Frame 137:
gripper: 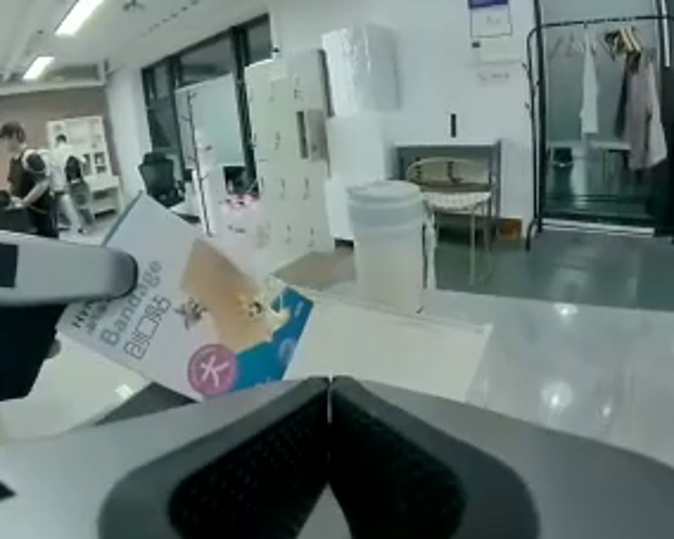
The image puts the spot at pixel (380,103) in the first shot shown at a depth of 2.44 metres.
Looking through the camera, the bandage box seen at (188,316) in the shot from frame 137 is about 0.19 metres away.
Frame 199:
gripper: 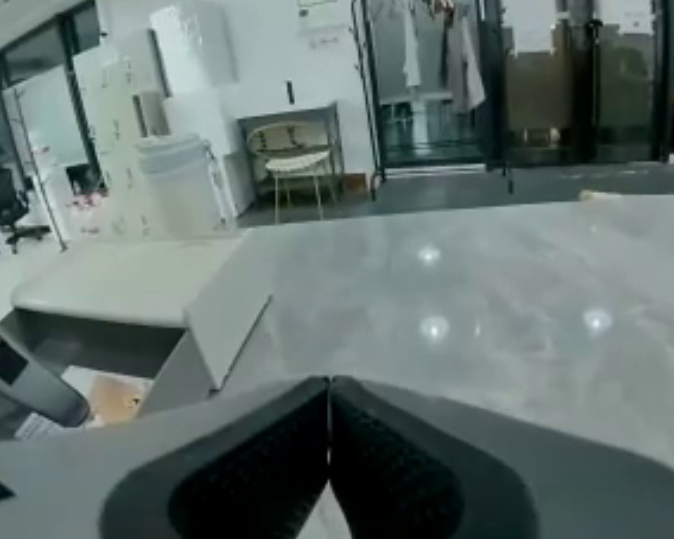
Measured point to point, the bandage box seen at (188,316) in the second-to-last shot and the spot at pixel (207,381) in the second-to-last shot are 0.04 metres apart.
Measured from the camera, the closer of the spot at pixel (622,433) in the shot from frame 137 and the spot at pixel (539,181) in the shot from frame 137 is the spot at pixel (622,433) in the shot from frame 137.
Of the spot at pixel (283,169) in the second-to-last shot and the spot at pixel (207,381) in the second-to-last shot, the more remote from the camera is the spot at pixel (283,169) in the second-to-last shot.
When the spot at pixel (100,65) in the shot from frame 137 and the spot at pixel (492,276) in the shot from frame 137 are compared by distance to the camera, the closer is the spot at pixel (492,276) in the shot from frame 137.
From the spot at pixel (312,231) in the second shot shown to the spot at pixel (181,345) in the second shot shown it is 0.32 metres.
